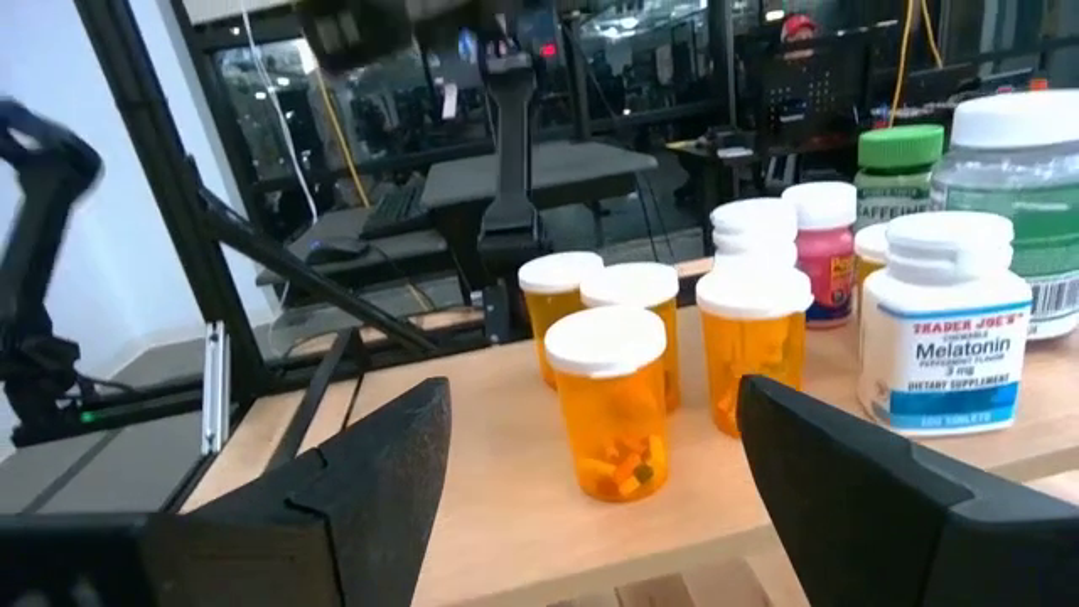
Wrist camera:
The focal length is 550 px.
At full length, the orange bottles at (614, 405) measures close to three inches.
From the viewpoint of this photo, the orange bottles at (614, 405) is eight inches away.
